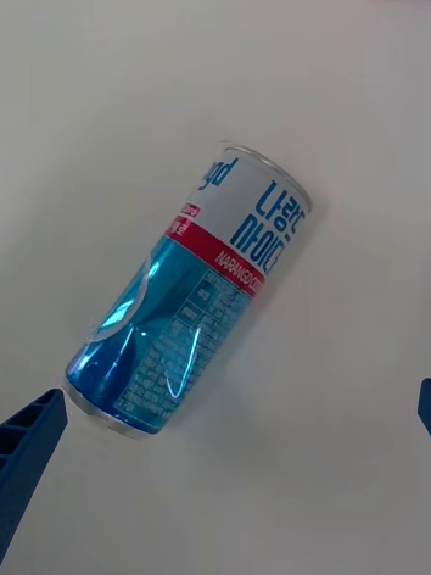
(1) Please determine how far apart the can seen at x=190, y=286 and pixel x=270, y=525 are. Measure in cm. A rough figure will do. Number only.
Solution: 12
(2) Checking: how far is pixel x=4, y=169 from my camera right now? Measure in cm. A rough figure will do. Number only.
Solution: 29
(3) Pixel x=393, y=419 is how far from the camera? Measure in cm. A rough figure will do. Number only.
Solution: 22
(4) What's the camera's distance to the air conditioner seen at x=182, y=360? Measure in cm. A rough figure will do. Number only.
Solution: no air conditioner visible
